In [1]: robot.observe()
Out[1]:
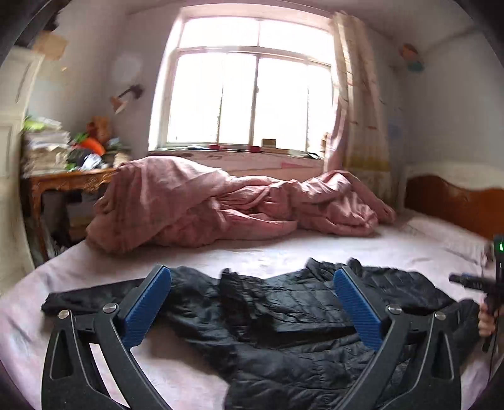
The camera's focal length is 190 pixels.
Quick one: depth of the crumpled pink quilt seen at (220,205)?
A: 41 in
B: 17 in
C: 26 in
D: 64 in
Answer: C
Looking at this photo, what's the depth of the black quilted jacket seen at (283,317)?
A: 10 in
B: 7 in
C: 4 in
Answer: A
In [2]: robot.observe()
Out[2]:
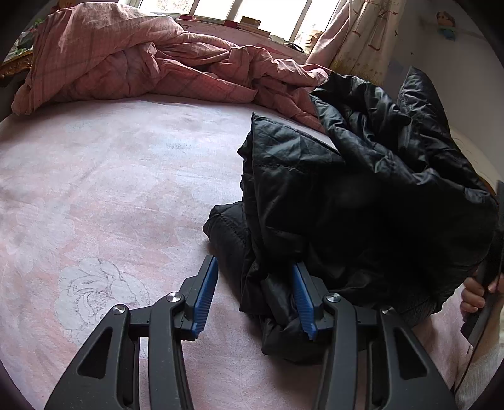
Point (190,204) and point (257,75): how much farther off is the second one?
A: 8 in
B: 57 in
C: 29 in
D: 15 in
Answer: D
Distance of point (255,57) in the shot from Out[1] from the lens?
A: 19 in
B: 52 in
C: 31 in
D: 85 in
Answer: B
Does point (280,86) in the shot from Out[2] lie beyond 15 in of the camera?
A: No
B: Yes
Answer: B
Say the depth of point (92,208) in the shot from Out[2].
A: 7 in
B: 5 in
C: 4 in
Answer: B
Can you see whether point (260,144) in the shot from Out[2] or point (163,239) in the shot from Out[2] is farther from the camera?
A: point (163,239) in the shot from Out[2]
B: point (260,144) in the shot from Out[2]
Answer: A
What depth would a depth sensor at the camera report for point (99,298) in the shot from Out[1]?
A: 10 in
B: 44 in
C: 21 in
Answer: A
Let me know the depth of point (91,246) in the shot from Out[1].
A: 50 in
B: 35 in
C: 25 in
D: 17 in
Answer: D
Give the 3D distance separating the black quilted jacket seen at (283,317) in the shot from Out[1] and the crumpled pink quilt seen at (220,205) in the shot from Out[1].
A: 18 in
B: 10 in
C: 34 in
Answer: A
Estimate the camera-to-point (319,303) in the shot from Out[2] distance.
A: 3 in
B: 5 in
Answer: A
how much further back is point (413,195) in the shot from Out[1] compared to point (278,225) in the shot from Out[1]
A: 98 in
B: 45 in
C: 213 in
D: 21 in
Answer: D
